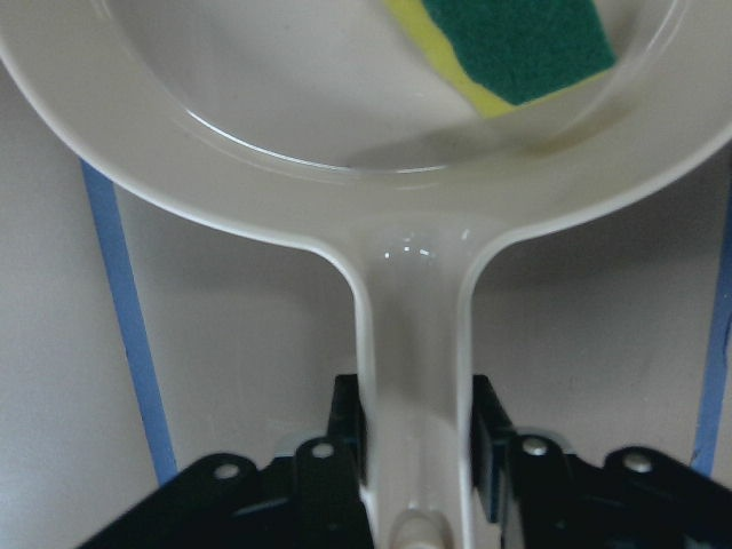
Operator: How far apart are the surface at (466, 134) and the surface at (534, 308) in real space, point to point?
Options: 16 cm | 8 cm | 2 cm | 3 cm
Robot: 8 cm
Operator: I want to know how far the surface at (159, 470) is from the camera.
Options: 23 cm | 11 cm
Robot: 23 cm
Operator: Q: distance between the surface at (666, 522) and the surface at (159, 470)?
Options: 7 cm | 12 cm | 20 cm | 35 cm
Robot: 20 cm
